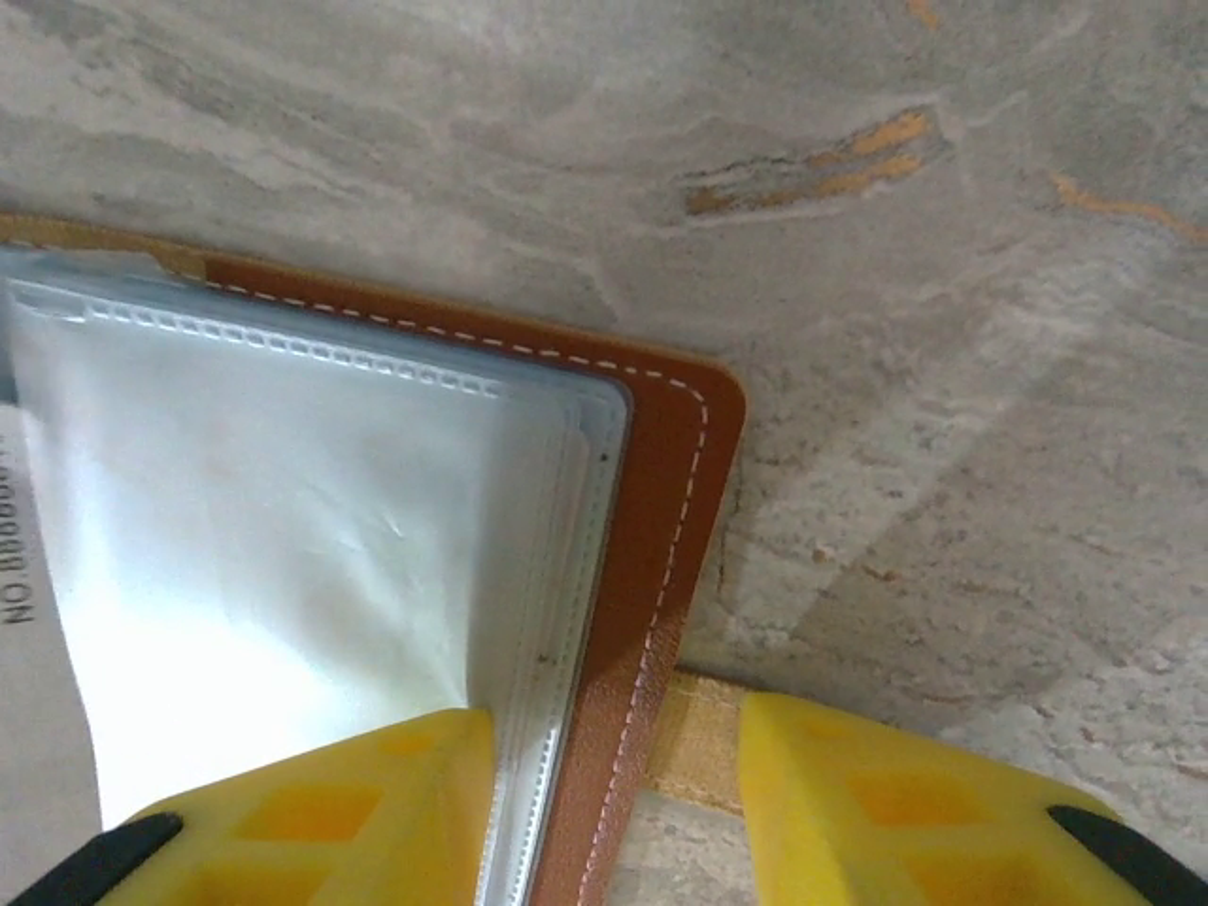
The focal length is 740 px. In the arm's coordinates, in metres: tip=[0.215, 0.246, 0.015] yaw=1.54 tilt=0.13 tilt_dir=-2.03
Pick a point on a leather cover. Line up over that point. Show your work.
Leather cover: at (689, 406)
Where the gripper would land: (614, 733)
Error right in the picture ≈ 0.009 m
Error up in the picture ≈ 0.043 m
Picture right, in the arm's axes = (cos(yaw), sin(yaw)) = (cos(1.54), sin(1.54)) = (0.031, 1.000)
Picture up, in the arm's axes = (-sin(yaw), cos(yaw)) = (-1.000, 0.031)
Move = error right · picture right + error up · picture up = 0.009 · (0.031, 1.000) + 0.043 · (-1.000, 0.031) = (-0.043, 0.010) m
Target = tip + move = (0.215, 0.246) + (-0.043, 0.010) = (0.172, 0.256) m
Distance to move = √((-0.043)² + 0.010²) = 0.044 m
Already lined up (within 0.02 m)? 0.044 ≥ 0.02, so no
